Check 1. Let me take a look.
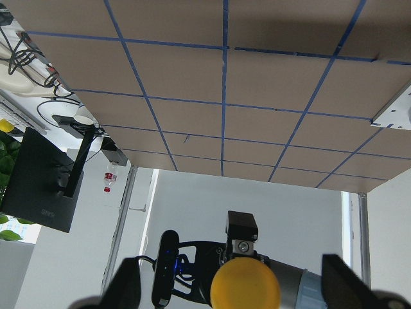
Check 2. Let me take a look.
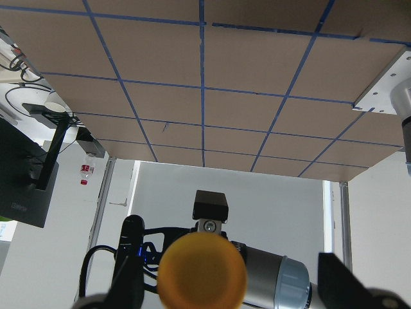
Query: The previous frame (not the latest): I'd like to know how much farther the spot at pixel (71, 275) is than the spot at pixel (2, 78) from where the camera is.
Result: My estimate is 130.9cm.
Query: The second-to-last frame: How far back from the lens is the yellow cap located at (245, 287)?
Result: About 25.7cm from the camera.
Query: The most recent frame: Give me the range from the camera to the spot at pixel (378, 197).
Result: Somewhere near 214.3cm.
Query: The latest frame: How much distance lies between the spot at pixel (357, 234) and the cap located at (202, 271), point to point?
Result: Approximately 224.7cm.
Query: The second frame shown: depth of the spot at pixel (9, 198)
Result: The spot at pixel (9, 198) sits about 112.2cm away.
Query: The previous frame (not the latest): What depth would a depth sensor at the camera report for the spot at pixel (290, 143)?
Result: 108.7cm.
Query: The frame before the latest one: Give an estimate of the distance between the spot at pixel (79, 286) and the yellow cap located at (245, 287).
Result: 244.8cm
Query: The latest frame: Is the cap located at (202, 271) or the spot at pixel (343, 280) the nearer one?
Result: The nearer one is the spot at pixel (343, 280).
